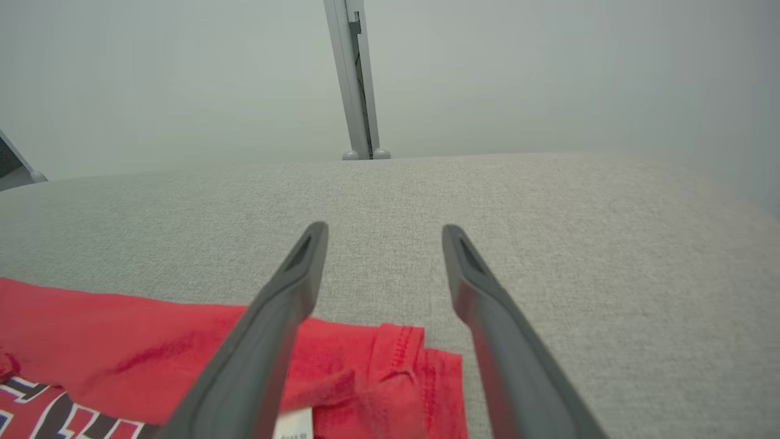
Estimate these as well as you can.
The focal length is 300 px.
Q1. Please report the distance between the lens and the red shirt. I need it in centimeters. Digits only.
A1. 15.4

